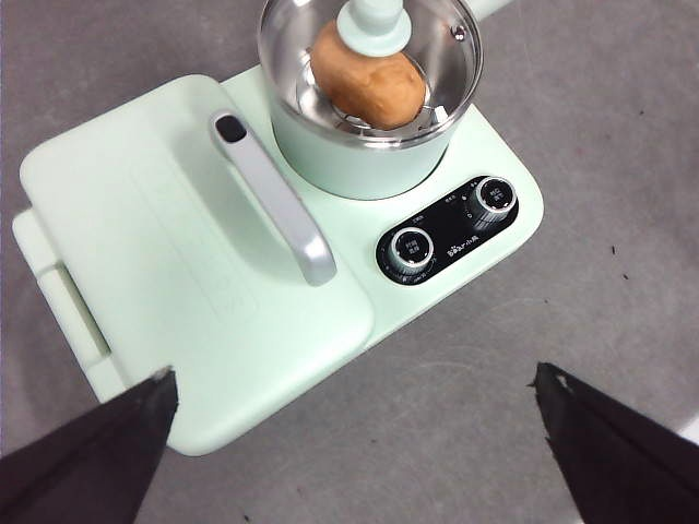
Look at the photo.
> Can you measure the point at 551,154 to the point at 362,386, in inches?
About 11.8 in.
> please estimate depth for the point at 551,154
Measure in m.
About 0.501 m.
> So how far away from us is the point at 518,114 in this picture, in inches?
About 20.2 in.
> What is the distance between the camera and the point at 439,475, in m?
About 0.400 m.
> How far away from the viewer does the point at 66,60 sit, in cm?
About 48.7 cm.
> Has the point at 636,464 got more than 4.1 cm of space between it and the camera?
Yes.
